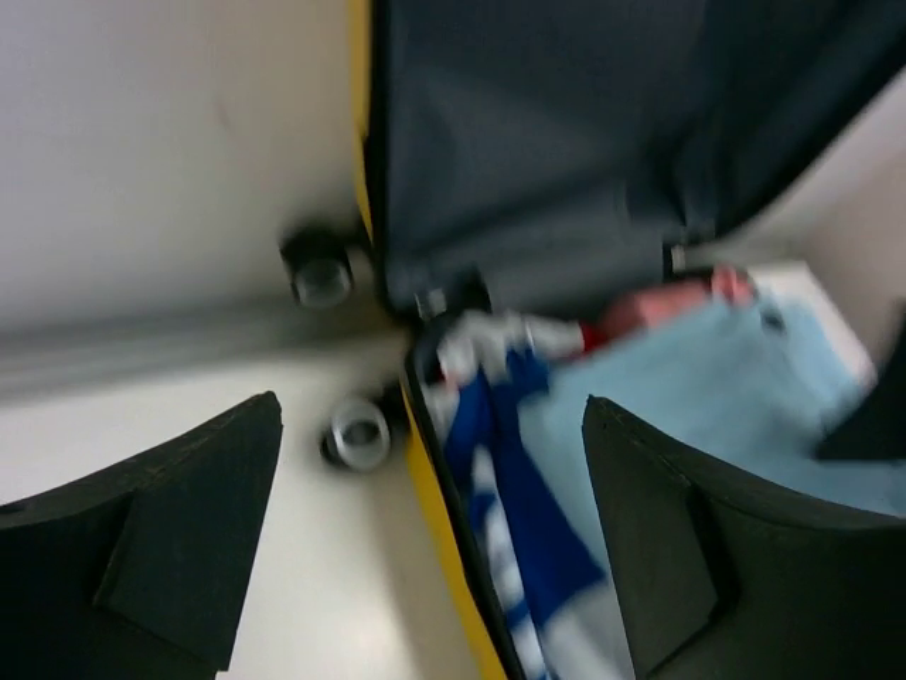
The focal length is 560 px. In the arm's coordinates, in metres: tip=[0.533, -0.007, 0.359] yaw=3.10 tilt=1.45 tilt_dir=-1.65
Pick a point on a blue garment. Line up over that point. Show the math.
Blue garment: pixel (746, 383)
Where the gripper would land: (323, 597)
Offset right in the picture ≈ 0.277 m
Offset up in the picture ≈ 0.127 m
Picture right, in the arm's axes = (cos(yaw), sin(yaw)) = (cos(3.10), sin(3.10)) = (-0.999, 0.042)
Picture up, in the arm's axes = (-sin(yaw), cos(yaw)) = (-0.042, -0.999)
Move = offset right × picture right + offset up × picture up = 0.277 × (-0.999, 0.042) + 0.127 × (-0.042, -0.999) = (-0.282, -0.115) m
Goal = tip + move = (0.533, -0.007) + (-0.282, -0.115) = (0.251, -0.122) m
Length of the move = √((-0.282)² + (-0.115)²) = 0.305 m
Lined up already (within 0.02 m)? 0.305 ≥ 0.02, so no
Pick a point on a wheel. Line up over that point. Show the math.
Wheel: pixel (316, 258)
Where the gripper would land: (323, 597)
Offset right in the picture ≈ -0.043 m
Offset up in the picture ≈ 0.237 m
Picture right, in the arm's axes = (cos(yaw), sin(yaw)) = (cos(3.10), sin(3.10)) = (-0.999, 0.042)
Picture up, in the arm's axes = (-sin(yaw), cos(yaw)) = (-0.042, -0.999)
Move = offset right × picture right + offset up × picture up = -0.043 × (-0.999, 0.042) + 0.237 × (-0.042, -0.999) = (0.033, -0.239) m
Goal = tip + move = (0.533, -0.007) + (0.033, -0.239) = (0.566, -0.246) m
Length of the move = √(0.033² + (-0.239)²) = 0.241 m
Lined up already (within 0.02 m)? 0.241 ≥ 0.02, so no
